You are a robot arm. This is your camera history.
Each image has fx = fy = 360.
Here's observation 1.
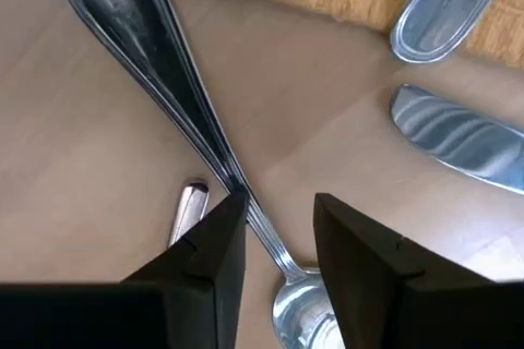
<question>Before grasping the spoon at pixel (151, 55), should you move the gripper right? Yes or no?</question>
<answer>no</answer>
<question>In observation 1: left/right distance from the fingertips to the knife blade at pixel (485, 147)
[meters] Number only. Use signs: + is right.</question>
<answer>0.068</answer>
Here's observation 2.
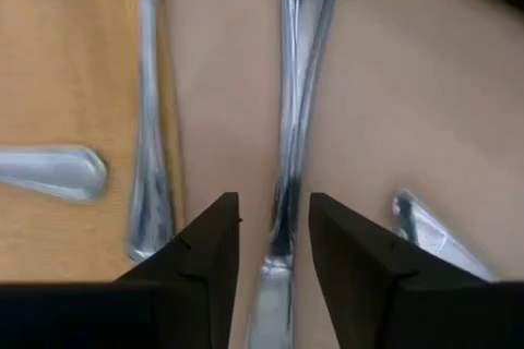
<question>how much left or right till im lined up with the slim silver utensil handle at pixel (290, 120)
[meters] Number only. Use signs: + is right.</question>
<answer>0.009</answer>
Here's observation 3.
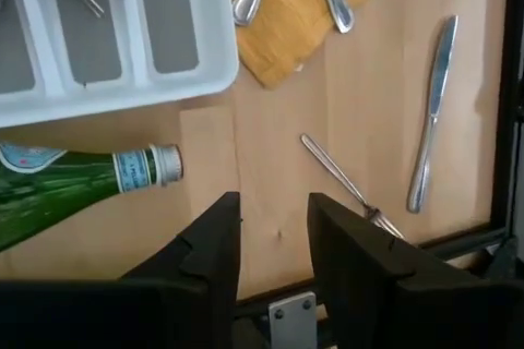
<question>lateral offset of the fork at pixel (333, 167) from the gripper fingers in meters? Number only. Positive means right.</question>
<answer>0.081</answer>
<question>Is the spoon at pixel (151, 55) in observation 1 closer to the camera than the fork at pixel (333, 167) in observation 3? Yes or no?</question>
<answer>yes</answer>
